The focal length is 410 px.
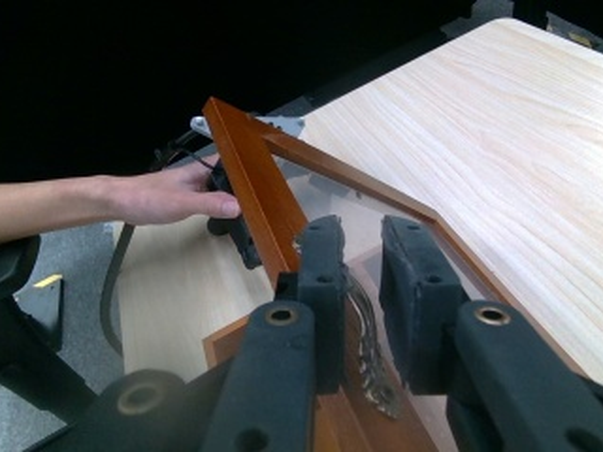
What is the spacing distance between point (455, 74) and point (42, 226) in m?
0.489

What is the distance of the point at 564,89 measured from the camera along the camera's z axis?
43.1 centimetres

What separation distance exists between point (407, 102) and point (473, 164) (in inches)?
5.48

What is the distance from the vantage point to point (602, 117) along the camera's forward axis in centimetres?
38.9

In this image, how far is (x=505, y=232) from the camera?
0.346m

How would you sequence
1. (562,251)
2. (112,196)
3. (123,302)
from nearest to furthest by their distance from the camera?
(562,251) < (112,196) < (123,302)

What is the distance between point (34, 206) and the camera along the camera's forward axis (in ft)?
1.236

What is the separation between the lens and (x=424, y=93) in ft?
1.652

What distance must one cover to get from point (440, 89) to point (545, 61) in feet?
0.413

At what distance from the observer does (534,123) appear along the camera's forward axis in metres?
0.414

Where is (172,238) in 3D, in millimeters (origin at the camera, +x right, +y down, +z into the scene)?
(-147, 14, 480)

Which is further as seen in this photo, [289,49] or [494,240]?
[289,49]

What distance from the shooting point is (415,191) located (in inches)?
16.06

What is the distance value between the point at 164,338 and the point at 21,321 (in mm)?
183

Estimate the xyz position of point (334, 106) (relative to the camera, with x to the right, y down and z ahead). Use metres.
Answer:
(0.045, -0.160, 0.546)

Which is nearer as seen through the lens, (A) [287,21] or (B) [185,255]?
(B) [185,255]

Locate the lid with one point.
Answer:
(251, 177)

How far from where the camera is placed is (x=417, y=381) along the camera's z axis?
0.268 ft
